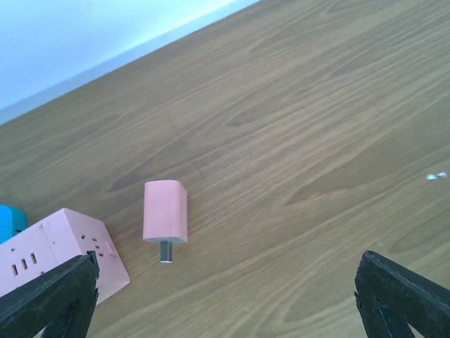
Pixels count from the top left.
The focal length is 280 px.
The gripper must shift which way to line up with the plug @ <164, 196>, left or right? left
Looking at the image, how far left or right of the fingertips is the pink block @ <67, 234>? 10.2 centimetres left
Along the gripper's pointing direction, how far is the fingertip plane from the pink block @ <67, 234>? approximately 7.2 centimetres
How far must the jaws travel forward to reach the level of the plug @ <164, 196>? approximately 10.1 centimetres
